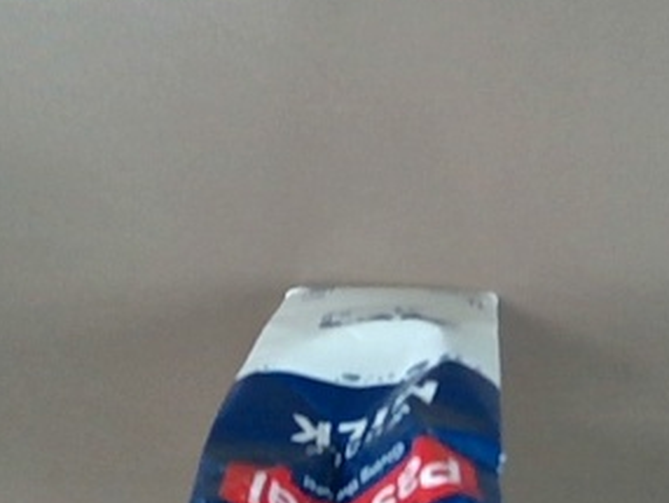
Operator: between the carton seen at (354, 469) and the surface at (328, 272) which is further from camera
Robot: The surface at (328, 272) is further away.
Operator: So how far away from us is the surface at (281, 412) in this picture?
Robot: That's 19.8 cm.
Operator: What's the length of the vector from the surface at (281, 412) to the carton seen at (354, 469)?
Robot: The distance is about 2.7 cm.
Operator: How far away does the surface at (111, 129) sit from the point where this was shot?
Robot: Somewhere near 32.5 cm.
